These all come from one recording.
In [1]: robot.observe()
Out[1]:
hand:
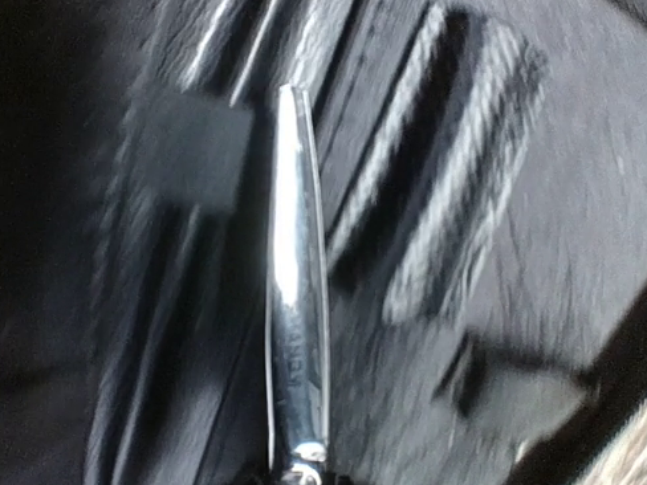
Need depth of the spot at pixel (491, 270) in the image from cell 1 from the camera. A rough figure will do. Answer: 8 cm
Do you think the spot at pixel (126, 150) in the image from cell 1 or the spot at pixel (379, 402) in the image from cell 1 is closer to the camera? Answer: the spot at pixel (126, 150) in the image from cell 1
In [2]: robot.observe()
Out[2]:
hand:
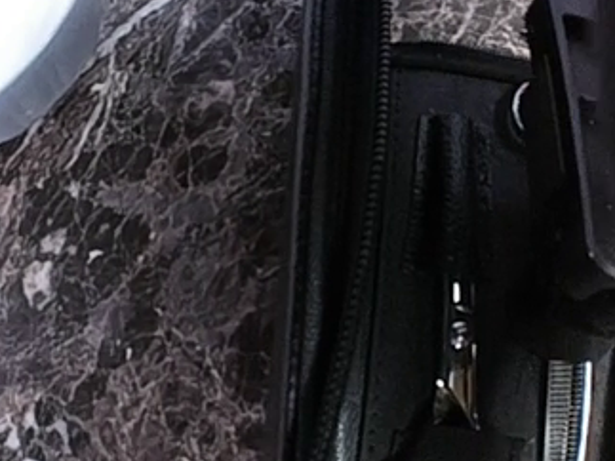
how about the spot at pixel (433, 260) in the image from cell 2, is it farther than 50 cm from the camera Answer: no
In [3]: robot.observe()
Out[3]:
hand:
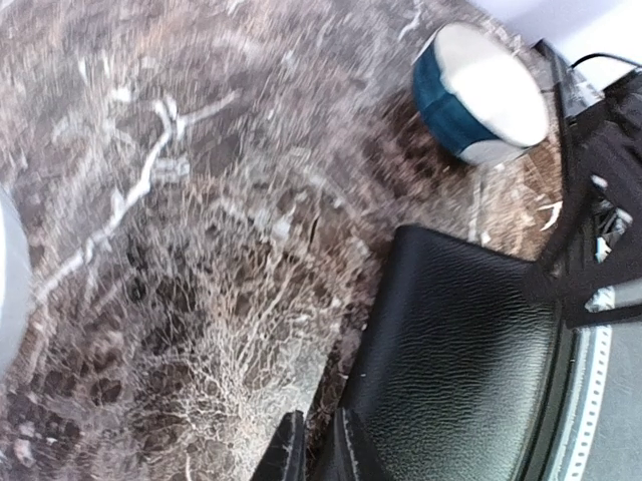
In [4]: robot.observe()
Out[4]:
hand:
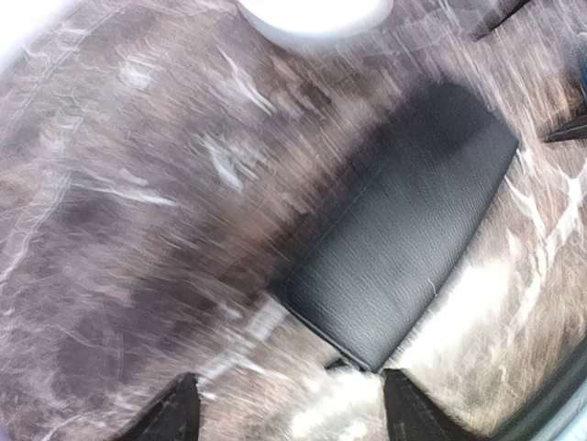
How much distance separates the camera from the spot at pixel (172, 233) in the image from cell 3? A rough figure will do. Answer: 18 cm
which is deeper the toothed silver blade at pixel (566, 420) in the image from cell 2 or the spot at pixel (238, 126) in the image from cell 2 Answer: the spot at pixel (238, 126) in the image from cell 2
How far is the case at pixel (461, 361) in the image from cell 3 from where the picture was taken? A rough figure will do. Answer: 17 cm
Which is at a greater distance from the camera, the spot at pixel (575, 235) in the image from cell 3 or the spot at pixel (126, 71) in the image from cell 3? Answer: the spot at pixel (126, 71) in the image from cell 3
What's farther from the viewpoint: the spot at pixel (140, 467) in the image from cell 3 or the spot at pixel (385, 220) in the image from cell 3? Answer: the spot at pixel (385, 220) in the image from cell 3
